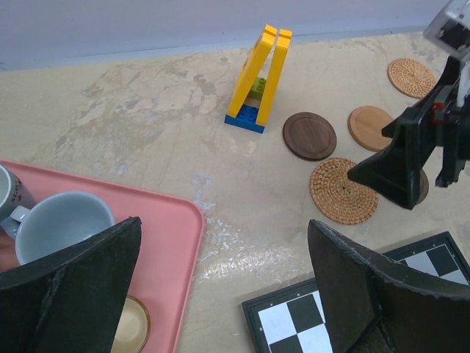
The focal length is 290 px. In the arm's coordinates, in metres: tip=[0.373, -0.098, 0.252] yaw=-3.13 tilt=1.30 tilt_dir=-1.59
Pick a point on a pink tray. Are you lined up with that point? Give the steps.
Pink tray: pixel (172, 220)
Going straight down, the gripper lands at: (211, 281)
Error right in the image ≈ -0.055 m
Error up in the image ≈ 0.076 m
Image right, in the arm's axes = (cos(yaw), sin(yaw)) = (cos(-3.13), sin(-3.13)) = (-1.000, -0.012)
Image up, in the arm's axes = (-sin(yaw), cos(yaw)) = (0.012, -1.000)
Move = error right × image right + error up × image up = -0.055 × (-1.000, -0.012) + 0.076 × (0.012, -1.000) = (0.056, -0.075) m
Target = tip + move = (0.373, -0.098) + (0.056, -0.075) = (0.429, -0.173) m
Length of the move = √(0.056² + (-0.075)²) = 0.094 m
Lined up (within 0.02 m)? 0.094 ≥ 0.02, so no
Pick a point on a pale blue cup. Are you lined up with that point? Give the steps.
Pale blue cup: pixel (69, 217)
Going straight down, the gripper lands at: (211, 281)
Error right in the image ≈ -0.155 m
Error up in the image ≈ 0.054 m
Image right, in the arm's axes = (cos(yaw), sin(yaw)) = (cos(-3.13), sin(-3.13)) = (-1.000, -0.012)
Image up, in the arm's axes = (-sin(yaw), cos(yaw)) = (0.012, -1.000)
Move = error right × image right + error up × image up = -0.155 × (-1.000, -0.012) + 0.054 × (0.012, -1.000) = (0.156, -0.052) m
Target = tip + move = (0.373, -0.098) + (0.156, -0.052) = (0.529, -0.150) m
Length of the move = √(0.156² + (-0.052)²) = 0.164 m
Lined up (within 0.02 m)? 0.164 ≥ 0.02, so no
